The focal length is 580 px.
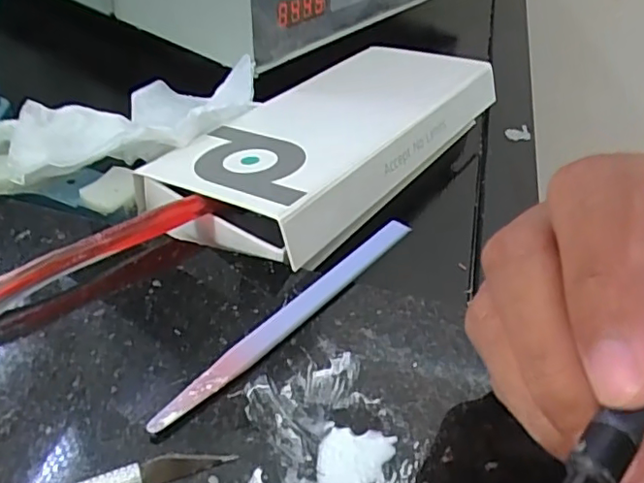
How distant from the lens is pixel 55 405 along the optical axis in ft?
0.591

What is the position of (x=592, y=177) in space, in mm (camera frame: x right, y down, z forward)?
(55, -13, 118)

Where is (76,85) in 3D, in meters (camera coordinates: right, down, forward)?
(-0.197, -0.125, 0.465)

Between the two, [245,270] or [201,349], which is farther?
[245,270]

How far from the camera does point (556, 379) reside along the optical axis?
0.115 metres

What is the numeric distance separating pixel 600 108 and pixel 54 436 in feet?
2.985

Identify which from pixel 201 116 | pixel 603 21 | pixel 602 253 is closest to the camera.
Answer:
pixel 602 253

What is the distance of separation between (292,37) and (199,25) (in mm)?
59

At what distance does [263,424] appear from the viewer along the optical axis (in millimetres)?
182

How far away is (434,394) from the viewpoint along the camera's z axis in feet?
0.643

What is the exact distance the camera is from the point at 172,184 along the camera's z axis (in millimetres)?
255

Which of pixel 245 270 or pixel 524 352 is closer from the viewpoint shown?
pixel 524 352

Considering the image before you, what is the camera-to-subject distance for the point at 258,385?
0.631 feet

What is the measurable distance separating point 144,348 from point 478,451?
11.6 cm

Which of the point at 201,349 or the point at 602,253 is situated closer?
the point at 602,253

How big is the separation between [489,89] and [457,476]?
0.842 feet

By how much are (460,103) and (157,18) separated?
199 mm

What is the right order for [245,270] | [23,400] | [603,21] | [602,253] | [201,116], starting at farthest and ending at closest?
1. [603,21]
2. [201,116]
3. [245,270]
4. [23,400]
5. [602,253]

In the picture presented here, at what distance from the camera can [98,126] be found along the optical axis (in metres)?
0.298

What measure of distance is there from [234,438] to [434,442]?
0.062 m

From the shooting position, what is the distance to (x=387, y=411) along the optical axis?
0.189 m

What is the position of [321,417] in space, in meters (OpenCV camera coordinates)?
(0.000, 0.056, 0.185)

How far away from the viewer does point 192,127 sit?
28.9 centimetres
